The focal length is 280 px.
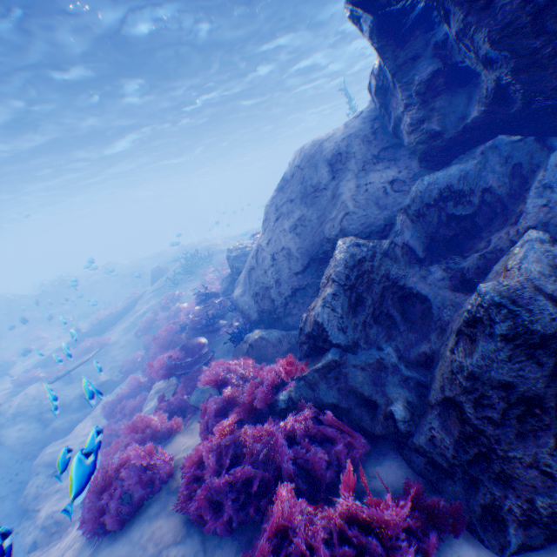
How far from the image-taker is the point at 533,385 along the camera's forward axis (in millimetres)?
2506

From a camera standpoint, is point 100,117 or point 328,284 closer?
point 328,284

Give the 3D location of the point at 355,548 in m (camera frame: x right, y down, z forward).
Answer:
(0.70, 2.47, 2.54)

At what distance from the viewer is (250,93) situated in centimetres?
2131

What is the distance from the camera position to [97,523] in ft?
12.7

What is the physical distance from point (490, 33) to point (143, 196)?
6639 cm

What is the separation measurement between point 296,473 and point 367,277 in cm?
276

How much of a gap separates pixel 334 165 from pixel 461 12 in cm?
332

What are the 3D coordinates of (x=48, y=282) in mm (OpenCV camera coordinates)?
(-24319, 414, 29422)

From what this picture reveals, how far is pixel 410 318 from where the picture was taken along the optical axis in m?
4.20

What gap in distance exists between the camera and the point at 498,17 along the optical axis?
3010mm

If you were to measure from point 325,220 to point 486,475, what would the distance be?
481 cm

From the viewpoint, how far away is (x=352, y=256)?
14.0 ft

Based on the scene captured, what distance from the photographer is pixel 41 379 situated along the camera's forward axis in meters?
15.0

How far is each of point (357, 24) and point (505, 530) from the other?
22.0 ft

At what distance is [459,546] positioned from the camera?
8.61 ft

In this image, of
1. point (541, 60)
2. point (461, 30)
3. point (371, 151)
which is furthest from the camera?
point (371, 151)

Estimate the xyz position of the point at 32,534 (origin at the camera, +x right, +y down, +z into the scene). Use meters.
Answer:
(-6.47, 6.74, 7.33)

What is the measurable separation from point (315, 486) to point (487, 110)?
5.53 m

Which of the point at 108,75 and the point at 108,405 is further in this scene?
the point at 108,75

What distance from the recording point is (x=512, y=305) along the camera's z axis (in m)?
2.51

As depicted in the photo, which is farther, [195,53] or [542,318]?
[195,53]

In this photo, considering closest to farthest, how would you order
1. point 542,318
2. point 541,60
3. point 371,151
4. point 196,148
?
point 542,318 < point 541,60 < point 371,151 < point 196,148
